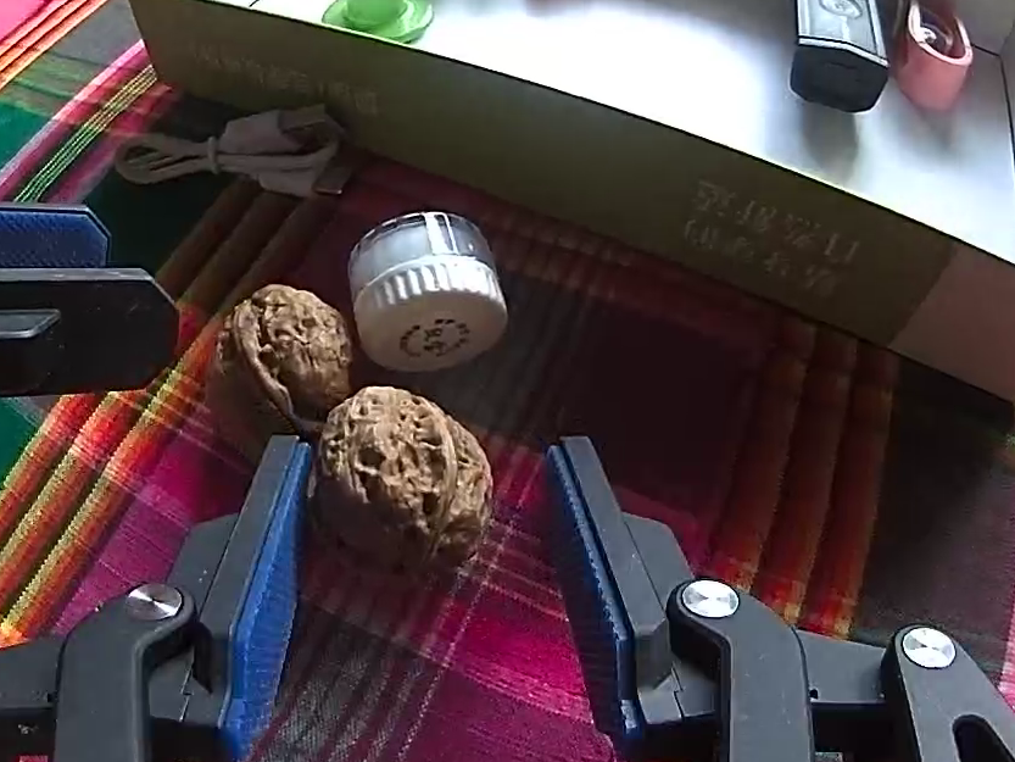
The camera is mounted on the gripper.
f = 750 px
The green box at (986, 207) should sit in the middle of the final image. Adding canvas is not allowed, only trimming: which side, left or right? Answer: Left
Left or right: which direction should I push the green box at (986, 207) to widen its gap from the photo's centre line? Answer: Right
